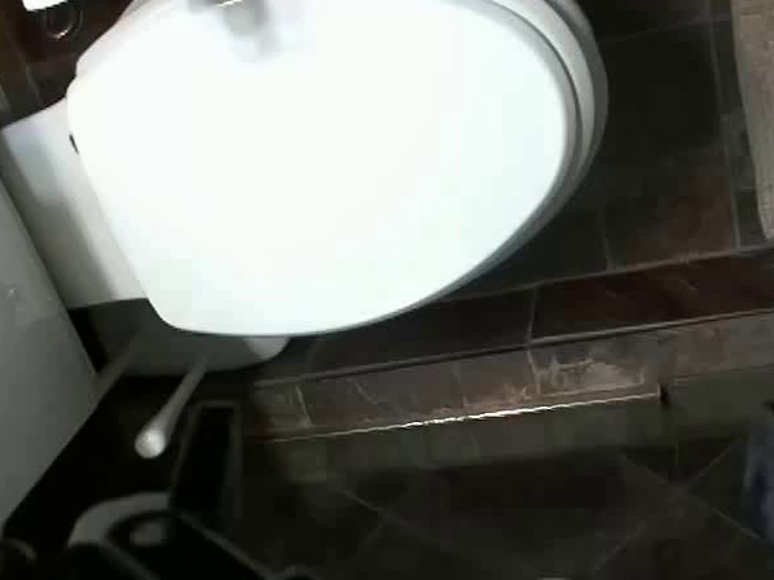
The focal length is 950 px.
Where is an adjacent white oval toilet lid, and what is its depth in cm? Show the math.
Position in the image: (316, 143)
Edges: (108, 220), (559, 62)
Size in pixels = sqrt((559 - 108)^2 + (220 - 62)^2) = 478 px
Physical size ≈ 44.7 cm
Distance from the camera = focal length * physical size / size in pixels = 950 * 44.7 / 478 = 88.8 cm
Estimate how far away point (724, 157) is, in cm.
110.1
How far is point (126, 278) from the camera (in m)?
1.006
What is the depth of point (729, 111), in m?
1.077
